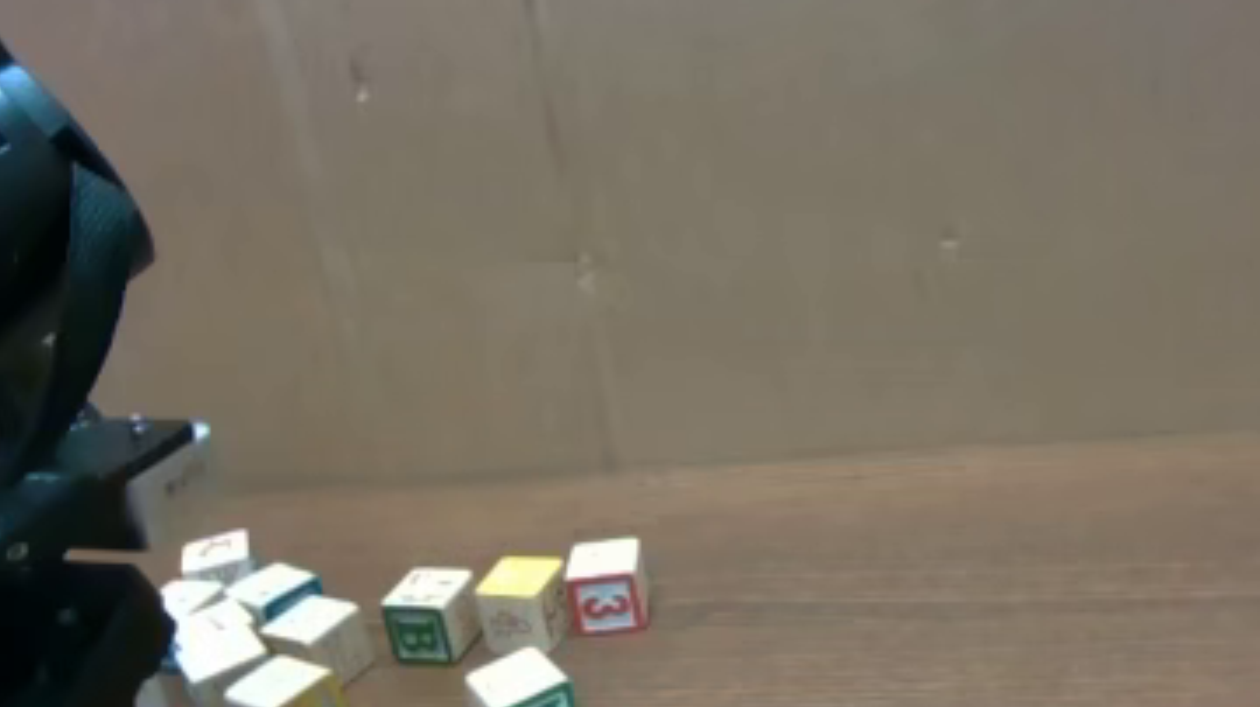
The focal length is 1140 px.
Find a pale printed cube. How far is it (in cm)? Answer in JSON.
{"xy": [316, 635], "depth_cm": 46.3}
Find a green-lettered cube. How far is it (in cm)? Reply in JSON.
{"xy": [519, 687], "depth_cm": 40.8}
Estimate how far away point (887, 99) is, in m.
0.544
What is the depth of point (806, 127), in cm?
55.5
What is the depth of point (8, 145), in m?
0.224
